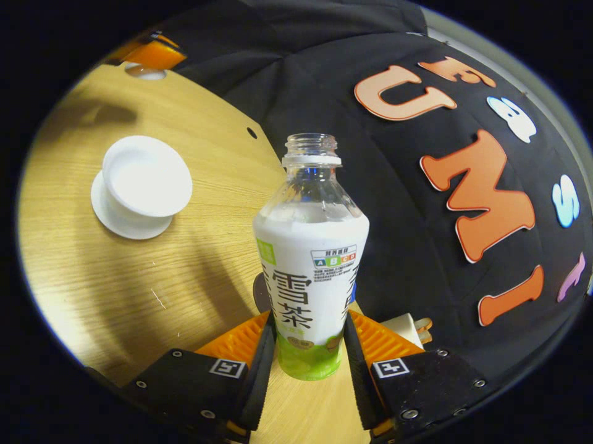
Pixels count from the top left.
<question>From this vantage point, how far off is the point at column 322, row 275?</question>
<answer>0.079 meters</answer>
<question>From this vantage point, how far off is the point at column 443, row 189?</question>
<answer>0.411 meters</answer>
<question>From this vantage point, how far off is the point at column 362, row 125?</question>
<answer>0.518 meters</answer>
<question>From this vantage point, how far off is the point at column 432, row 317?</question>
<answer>0.405 meters</answer>
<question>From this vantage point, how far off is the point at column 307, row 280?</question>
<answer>0.079 meters</answer>
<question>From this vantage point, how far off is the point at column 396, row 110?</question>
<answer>0.464 meters</answer>
